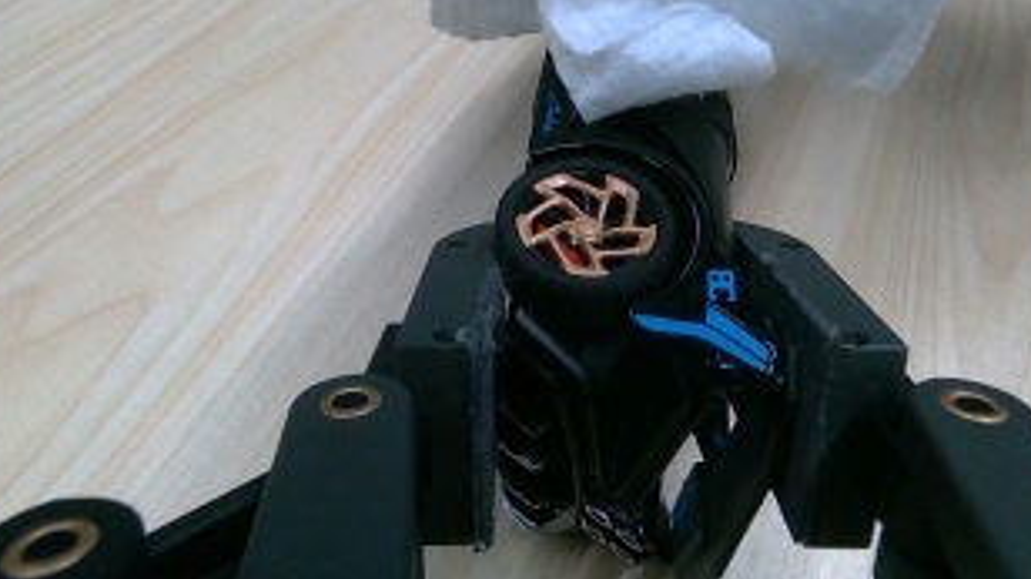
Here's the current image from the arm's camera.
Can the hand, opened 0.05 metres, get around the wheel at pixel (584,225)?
Yes.

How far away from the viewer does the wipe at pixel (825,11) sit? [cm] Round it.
Along the camera's viewing axis, the wipe at pixel (825,11) is 9 centimetres out.

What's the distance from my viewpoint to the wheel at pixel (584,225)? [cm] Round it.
The distance from the camera to the wheel at pixel (584,225) is 8 centimetres.

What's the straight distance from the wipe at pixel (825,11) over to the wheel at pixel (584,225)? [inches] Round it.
The straight-line distance between the wipe at pixel (825,11) and the wheel at pixel (584,225) is 2 inches.

